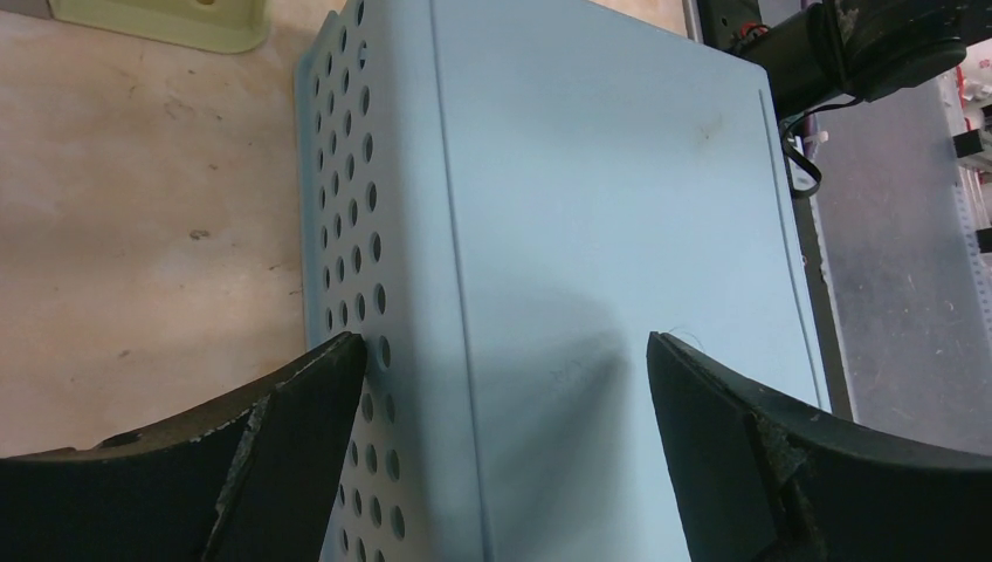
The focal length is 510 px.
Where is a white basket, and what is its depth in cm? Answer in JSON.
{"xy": [570, 223], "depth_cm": 15.4}
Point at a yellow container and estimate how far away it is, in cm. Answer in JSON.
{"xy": [221, 26], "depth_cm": 19.0}
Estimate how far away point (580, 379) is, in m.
0.144
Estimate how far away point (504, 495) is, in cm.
12.4
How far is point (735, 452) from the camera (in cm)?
9.2
